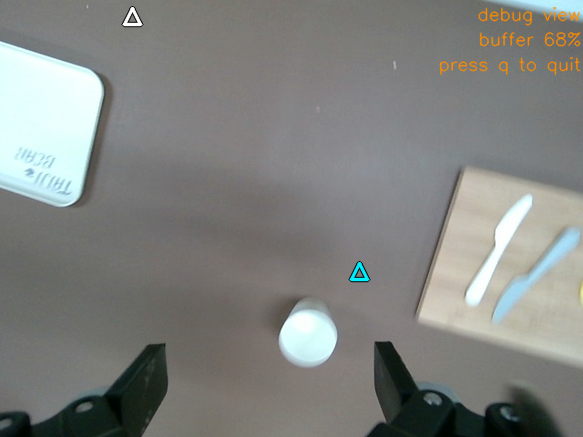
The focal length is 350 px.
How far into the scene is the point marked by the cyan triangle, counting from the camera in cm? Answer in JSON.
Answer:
{"estimate_cm": 54.7}
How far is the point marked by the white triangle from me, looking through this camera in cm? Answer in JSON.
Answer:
{"estimate_cm": 52.9}
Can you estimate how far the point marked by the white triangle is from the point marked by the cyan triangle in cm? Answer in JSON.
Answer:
{"estimate_cm": 52.1}
